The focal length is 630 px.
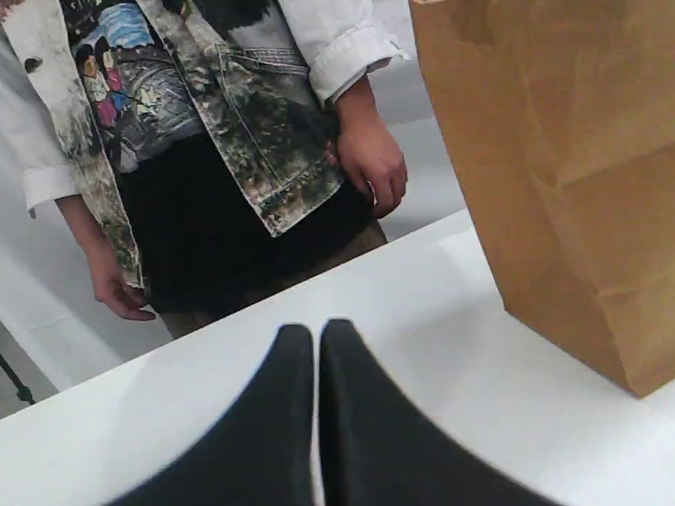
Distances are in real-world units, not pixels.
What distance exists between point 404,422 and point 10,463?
69.0cm

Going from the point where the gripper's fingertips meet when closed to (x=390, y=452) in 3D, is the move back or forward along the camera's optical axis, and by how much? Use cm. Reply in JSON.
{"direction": "back", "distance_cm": 4.8}

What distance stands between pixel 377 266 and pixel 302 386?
59.0 cm

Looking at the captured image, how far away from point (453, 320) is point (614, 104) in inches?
9.98

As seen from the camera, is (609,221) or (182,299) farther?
(182,299)

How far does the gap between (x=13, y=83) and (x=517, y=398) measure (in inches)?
29.18

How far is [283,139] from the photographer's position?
2.523 ft

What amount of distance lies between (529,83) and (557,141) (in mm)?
34

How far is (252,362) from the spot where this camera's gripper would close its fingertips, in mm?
508

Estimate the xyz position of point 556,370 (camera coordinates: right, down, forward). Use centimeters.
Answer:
(14.5, 7.8, 43.9)

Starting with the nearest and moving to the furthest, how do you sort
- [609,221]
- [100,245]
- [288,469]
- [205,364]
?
[288,469], [609,221], [205,364], [100,245]

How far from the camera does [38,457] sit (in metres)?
0.636

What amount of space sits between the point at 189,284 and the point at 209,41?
31.9 centimetres

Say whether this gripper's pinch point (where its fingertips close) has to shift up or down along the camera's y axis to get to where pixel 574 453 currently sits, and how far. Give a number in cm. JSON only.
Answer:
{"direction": "down", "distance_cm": 9.0}

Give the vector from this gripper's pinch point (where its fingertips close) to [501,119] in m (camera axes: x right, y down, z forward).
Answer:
(0.100, -0.100, 0.247)

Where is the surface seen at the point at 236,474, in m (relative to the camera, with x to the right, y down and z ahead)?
(-0.011, 0.023, 0.068)

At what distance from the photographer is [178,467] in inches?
2.77

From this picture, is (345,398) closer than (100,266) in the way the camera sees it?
Yes

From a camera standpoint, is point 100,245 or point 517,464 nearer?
point 517,464

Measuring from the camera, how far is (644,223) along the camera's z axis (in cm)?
35.1

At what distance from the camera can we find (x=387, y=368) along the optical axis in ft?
1.699

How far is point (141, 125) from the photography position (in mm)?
752

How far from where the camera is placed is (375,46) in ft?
2.348

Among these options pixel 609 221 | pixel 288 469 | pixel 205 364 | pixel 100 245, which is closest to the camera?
pixel 288 469

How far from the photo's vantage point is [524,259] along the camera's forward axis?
0.437 m

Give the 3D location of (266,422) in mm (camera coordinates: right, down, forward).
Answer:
(-9, 21, 81)

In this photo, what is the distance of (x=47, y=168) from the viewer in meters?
0.844
